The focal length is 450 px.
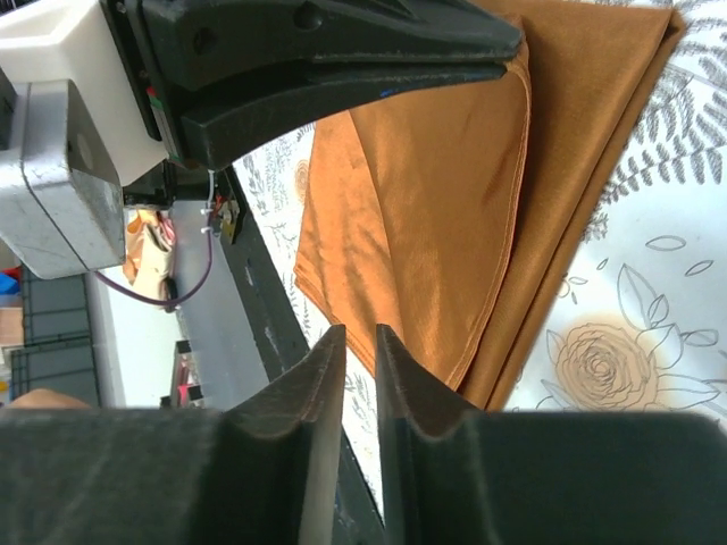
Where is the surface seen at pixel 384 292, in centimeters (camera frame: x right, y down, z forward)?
(1.4, 1.0, 30.5)

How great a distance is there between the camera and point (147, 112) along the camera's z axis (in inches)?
5.79

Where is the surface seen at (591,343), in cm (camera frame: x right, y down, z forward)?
(9.6, 2.8, 18.7)

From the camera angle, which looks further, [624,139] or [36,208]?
[624,139]

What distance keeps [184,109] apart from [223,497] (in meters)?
0.14

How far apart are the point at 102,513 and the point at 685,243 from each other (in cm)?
18.2

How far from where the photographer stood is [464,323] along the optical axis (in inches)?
9.40

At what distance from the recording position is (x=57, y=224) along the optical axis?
0.374ft

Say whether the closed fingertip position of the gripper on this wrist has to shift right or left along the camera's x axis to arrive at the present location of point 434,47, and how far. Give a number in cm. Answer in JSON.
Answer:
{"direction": "right", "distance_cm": 2.6}

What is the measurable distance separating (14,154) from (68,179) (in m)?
0.01

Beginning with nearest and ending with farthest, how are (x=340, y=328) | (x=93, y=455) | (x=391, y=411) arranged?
(x=93, y=455) < (x=391, y=411) < (x=340, y=328)

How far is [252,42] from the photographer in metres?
0.13

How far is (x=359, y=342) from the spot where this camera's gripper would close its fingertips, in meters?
0.19

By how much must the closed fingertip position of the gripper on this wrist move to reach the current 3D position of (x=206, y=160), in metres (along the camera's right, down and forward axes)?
(-0.053, -0.059, 0.003)

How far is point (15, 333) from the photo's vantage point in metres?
2.20

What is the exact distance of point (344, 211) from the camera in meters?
0.34

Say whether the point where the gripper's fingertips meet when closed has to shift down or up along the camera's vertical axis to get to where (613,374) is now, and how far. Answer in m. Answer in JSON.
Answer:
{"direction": "down", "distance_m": 0.020}

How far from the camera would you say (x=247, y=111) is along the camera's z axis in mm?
148

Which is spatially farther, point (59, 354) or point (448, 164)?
point (59, 354)

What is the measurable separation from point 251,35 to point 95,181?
0.06 m

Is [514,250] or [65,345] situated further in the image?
[65,345]

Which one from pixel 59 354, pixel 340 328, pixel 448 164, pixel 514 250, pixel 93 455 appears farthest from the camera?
pixel 59 354

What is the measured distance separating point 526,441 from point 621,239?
0.547ft

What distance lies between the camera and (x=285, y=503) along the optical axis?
2.22 inches

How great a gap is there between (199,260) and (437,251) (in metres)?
0.61

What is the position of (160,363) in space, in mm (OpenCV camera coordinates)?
(-1064, 453, 2325)

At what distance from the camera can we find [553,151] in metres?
0.18
